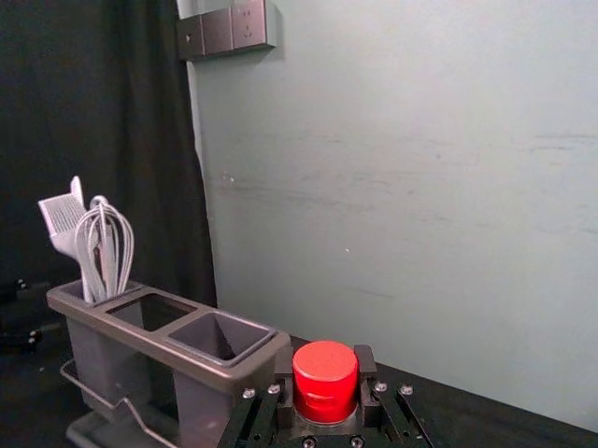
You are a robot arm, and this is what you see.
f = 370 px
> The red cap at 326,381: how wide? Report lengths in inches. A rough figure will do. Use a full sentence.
A grasp on the red cap at 326,381 requires a jaw opening of about 1 inch.
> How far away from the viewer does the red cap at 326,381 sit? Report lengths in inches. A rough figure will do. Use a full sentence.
The camera is separated from the red cap at 326,381 by 5 inches.
